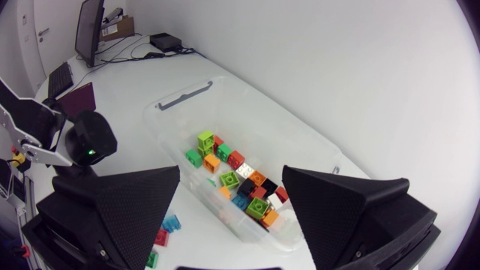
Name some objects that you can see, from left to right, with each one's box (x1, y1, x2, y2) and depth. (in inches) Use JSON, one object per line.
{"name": "brown cardboard box", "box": [100, 16, 135, 41], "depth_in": 59.1}
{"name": "clear plastic bin", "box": [143, 76, 342, 251], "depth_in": 12.4}
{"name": "red toy block", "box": [154, 230, 169, 247], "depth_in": 9.2}
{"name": "blue toy block", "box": [162, 215, 182, 233], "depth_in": 9.9}
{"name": "green toy block", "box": [186, 149, 202, 168], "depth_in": 13.9}
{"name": "green toy block", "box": [197, 130, 214, 149], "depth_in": 14.4}
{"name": "green toy block", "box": [197, 146, 214, 158], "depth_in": 14.8}
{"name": "orange toy block", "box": [203, 154, 220, 173], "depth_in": 14.0}
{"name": "green toy block", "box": [217, 143, 232, 162], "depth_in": 14.9}
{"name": "green toy block", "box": [220, 171, 239, 189], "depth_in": 13.8}
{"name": "red toy block", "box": [227, 150, 245, 170], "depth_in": 14.7}
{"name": "blue toy block", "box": [232, 194, 250, 211], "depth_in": 12.2}
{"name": "green toy block", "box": [246, 197, 268, 220], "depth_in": 11.5}
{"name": "red toy block", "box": [249, 187, 266, 199], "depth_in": 12.5}
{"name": "orange toy block", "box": [260, 210, 279, 227], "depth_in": 11.2}
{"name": "red toy block", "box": [275, 186, 289, 202], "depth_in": 12.8}

